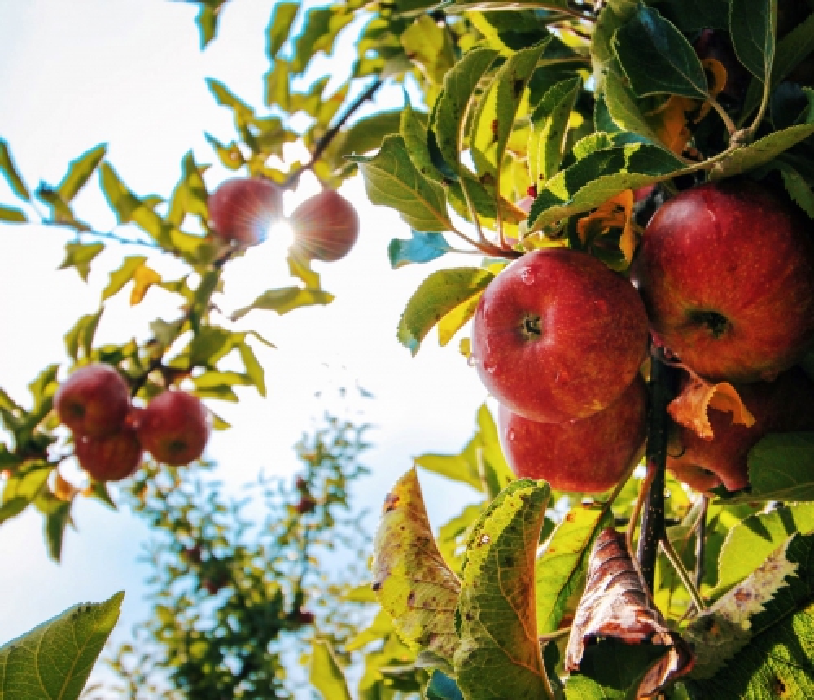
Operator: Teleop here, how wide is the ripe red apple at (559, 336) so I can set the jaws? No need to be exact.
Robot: 74mm.
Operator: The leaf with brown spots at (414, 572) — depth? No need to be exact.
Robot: 447mm.
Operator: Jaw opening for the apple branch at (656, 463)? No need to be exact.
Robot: 9mm.
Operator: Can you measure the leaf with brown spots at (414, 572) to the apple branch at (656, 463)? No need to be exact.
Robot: 118mm.
